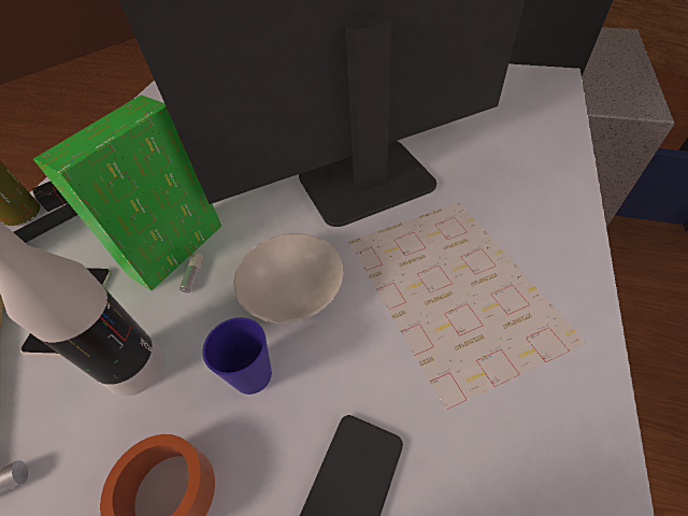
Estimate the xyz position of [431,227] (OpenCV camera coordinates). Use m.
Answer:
(0.146, -0.051, 0.665)

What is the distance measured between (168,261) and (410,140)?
51.7cm

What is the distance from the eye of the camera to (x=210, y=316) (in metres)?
0.583

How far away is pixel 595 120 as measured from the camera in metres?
1.082

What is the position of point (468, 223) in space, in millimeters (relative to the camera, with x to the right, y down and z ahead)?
(207, -58, 666)

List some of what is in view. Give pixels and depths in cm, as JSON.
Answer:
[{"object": "monitor", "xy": [321, 88], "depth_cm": 57.2}, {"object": "cup", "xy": [239, 354], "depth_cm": 51.8}, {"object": "battery", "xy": [191, 273], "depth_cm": 61.4}]

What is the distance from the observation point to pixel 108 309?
0.425 metres

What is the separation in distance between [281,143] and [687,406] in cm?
136.4

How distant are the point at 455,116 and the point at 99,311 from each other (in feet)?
2.070

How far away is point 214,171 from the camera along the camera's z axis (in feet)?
1.941

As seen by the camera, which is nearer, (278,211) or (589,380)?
(589,380)

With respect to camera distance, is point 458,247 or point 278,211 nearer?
point 458,247

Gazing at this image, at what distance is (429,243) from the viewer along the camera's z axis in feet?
2.111

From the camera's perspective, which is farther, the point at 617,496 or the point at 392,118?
the point at 392,118

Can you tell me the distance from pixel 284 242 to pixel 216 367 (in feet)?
0.729

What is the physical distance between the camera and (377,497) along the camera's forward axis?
420 mm

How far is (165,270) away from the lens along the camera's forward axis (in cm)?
62.4

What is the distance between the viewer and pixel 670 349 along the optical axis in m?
1.268
